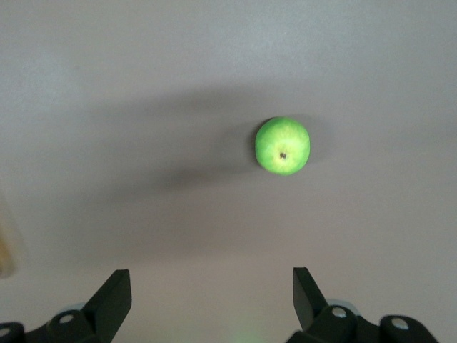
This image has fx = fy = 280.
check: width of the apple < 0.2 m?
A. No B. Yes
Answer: B.
